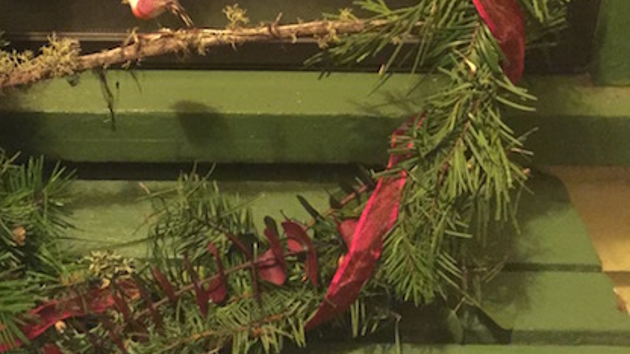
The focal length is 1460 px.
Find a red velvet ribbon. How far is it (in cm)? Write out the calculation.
Location: (364, 244)
Opposite edges: (311, 329), (405, 129)
Size in pixels = √((405 − 311)² + (329 − 129)²) = 221 px
Actual size ≈ 14.8 cm
Distance from the camera = focal length × actual size ÷ size in pixels = 1460 × 14.8 ÷ 221 = 97.8 cm
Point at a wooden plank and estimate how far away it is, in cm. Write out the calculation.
Location: (550, 230)
Opposite edges: (529, 182), (567, 270)
Size in pixels = √((567 − 529)² + (270 − 182)²) = 96 px
Actual size ≈ 7.3 cm
Distance from the camera = focal length × actual size ÷ size in pixels = 1460 × 7.3 ÷ 96 = 111.0 cm
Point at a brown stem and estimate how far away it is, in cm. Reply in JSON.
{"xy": [173, 47], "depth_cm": 100.8}
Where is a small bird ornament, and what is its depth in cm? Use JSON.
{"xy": [153, 5], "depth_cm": 103.6}
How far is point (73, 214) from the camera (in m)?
1.12
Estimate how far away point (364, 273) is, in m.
0.98
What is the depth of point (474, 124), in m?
0.96
